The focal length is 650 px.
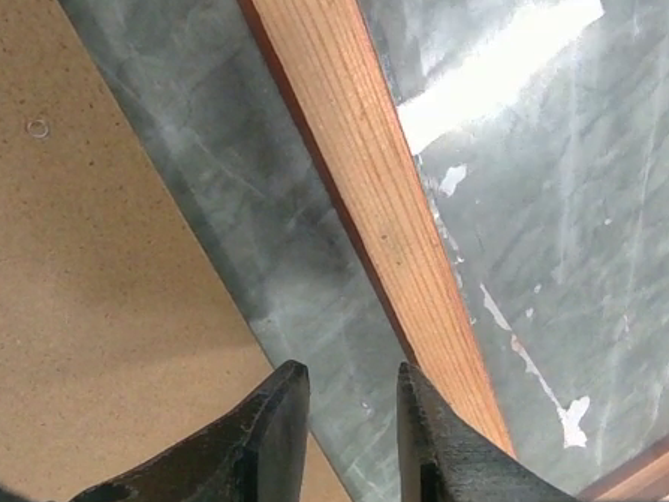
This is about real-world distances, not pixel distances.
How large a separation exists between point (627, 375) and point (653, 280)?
1.77 inches

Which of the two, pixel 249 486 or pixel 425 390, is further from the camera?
pixel 425 390

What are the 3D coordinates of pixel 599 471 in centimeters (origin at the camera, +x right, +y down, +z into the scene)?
(11.7, 9.7, 27.0)

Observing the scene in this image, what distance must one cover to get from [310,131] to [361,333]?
0.229 feet

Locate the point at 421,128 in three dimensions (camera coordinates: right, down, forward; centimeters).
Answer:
(2.0, -2.8, 15.2)

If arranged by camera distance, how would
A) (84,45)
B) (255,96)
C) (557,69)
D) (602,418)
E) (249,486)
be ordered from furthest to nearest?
(602,418) > (557,69) > (255,96) > (84,45) > (249,486)

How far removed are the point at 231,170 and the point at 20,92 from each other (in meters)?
0.04

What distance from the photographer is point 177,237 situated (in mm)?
138

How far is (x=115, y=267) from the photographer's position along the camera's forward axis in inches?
5.36

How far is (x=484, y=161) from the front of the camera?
163 mm

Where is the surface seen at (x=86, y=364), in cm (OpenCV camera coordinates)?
(-5.5, 2.5, 14.5)

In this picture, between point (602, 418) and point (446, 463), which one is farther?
point (602, 418)

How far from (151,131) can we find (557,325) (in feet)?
0.47

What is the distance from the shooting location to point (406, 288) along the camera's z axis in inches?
5.97

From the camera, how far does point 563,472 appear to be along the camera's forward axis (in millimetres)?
259

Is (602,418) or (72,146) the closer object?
(72,146)

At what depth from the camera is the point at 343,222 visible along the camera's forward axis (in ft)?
0.50

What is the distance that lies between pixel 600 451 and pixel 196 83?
0.23m

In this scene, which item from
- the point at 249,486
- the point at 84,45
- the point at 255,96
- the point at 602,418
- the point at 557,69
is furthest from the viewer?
the point at 602,418

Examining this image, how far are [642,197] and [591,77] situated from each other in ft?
0.16

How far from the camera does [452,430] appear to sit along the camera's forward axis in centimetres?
9.7

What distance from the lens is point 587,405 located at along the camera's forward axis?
0.24 m

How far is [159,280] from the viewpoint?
0.14 metres
